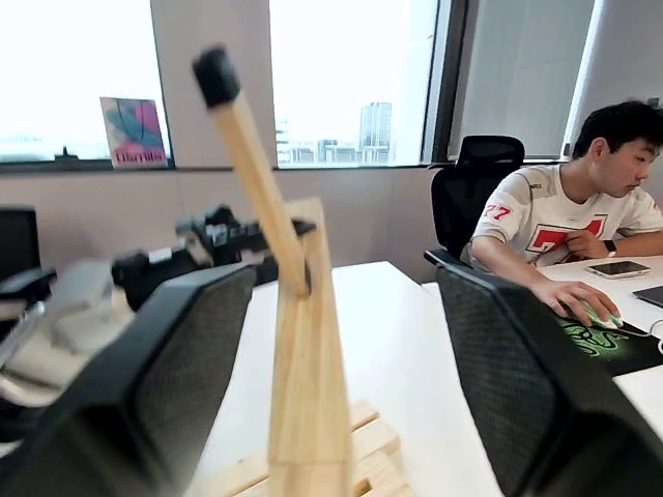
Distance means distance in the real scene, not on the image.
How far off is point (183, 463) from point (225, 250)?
0.198 metres

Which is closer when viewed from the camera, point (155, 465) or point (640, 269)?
point (155, 465)

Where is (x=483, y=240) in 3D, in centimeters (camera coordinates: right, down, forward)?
(46.3, -6.9, 100.3)

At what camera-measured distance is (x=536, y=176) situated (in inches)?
41.55

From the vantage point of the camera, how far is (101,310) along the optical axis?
238 millimetres

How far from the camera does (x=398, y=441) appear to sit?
1.196 feet

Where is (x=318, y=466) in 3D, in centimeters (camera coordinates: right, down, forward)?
(-0.8, 8.7, 13.4)

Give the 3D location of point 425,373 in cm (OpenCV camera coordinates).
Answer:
(14.0, 17.8, 50.4)

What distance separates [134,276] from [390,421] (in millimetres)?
346

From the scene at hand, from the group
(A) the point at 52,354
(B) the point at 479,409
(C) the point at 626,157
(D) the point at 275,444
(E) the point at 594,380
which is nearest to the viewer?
(E) the point at 594,380

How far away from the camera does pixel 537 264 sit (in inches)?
42.80

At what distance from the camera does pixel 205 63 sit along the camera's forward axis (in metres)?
0.119

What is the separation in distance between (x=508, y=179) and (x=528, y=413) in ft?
3.959

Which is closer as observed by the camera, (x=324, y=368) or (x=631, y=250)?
(x=324, y=368)

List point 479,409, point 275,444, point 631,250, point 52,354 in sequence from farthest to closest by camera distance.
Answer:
point 631,250 → point 52,354 → point 275,444 → point 479,409

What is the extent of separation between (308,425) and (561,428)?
0.115 meters

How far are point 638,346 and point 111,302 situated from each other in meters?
0.811

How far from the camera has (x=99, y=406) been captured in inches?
1.90

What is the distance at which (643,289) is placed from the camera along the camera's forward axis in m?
0.798

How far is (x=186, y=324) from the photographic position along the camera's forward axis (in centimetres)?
6.5

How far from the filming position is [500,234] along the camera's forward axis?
100.7cm

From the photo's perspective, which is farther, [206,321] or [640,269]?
[640,269]

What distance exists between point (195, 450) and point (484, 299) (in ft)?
0.242
